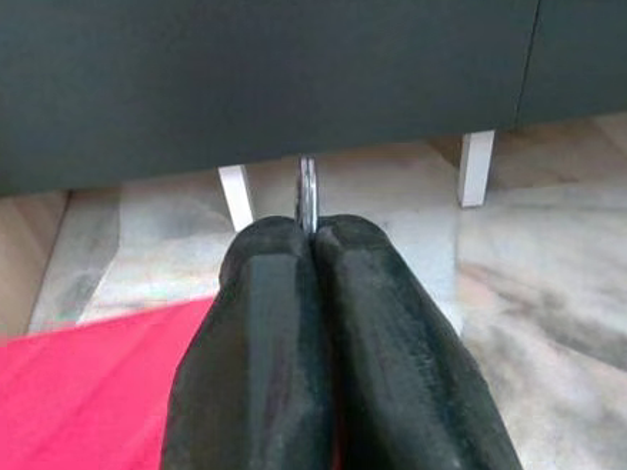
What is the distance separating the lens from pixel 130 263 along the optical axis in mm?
1010

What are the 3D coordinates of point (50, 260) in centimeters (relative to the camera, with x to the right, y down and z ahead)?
(-48.1, 4.7, 102.5)

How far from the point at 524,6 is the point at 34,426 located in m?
0.68

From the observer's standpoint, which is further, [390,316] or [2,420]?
[2,420]

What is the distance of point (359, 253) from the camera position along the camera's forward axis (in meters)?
0.08

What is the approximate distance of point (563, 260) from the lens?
0.92 meters

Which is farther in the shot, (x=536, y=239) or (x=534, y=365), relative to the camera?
(x=536, y=239)

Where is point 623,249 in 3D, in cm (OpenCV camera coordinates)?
(48.1, 2.3, 92.1)

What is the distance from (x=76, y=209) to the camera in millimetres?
1122

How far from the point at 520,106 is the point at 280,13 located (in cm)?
34.9

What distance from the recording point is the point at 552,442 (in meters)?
0.72

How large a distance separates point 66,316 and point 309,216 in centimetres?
93.9

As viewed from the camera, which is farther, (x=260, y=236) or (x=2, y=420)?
(x=2, y=420)

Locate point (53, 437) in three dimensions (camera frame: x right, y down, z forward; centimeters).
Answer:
(-13.1, 10.3, 28.1)

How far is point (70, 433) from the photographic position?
28.2 cm

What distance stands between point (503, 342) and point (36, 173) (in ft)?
2.29

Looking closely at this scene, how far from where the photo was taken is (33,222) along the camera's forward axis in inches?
38.13

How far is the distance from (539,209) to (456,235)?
152mm

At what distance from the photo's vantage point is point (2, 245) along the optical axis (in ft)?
2.85

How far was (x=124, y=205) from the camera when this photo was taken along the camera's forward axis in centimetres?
112.2

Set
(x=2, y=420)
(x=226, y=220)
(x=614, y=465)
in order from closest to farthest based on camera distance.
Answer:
(x=2, y=420) → (x=614, y=465) → (x=226, y=220)

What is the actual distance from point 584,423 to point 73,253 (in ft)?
2.84

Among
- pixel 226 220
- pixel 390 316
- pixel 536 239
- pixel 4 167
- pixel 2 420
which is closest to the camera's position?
pixel 390 316
